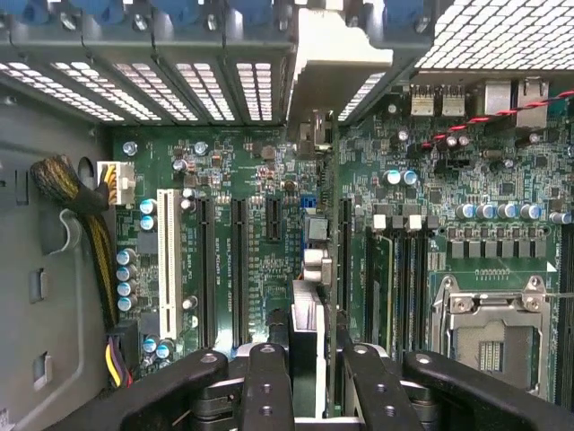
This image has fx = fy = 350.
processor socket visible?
Yep.
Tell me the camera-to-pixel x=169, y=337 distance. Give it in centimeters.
20.3 cm.
